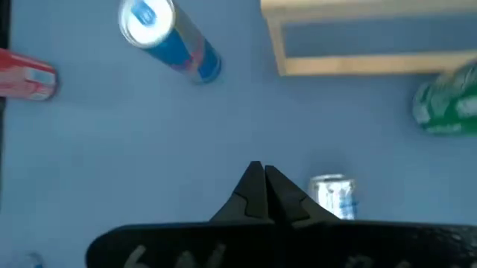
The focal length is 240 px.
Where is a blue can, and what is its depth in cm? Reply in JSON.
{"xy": [159, 30], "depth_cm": 19.7}
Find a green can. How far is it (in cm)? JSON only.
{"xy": [444, 105], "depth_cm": 21.6}
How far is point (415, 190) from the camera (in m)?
0.270
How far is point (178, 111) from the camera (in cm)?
33.1
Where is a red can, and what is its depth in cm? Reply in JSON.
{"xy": [27, 74], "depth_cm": 31.9}
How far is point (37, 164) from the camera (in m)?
0.361
